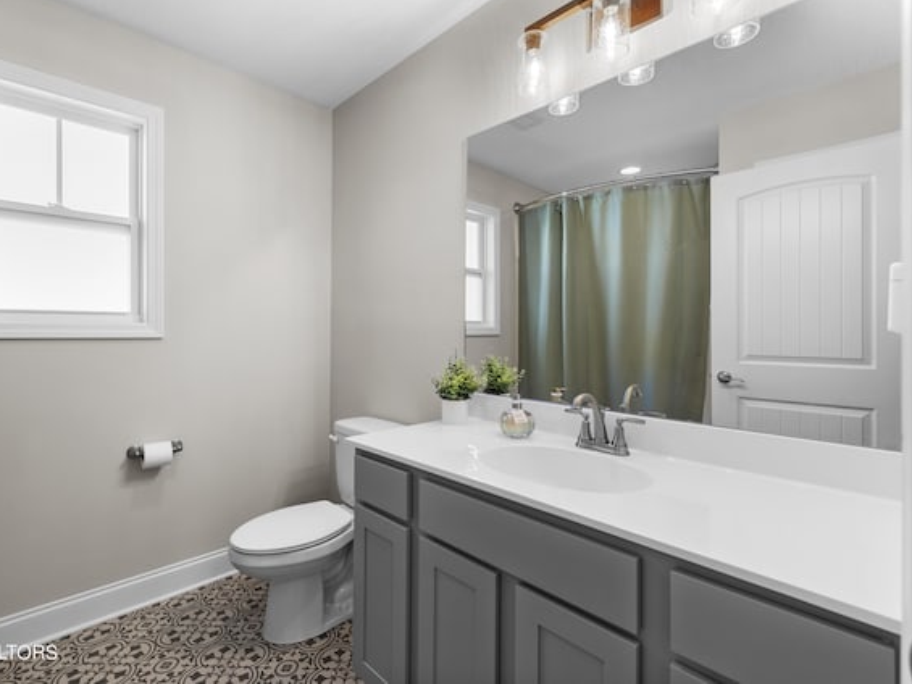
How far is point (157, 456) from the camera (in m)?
2.03
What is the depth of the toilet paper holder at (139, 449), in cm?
202.5
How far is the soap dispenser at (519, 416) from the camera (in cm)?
158.0
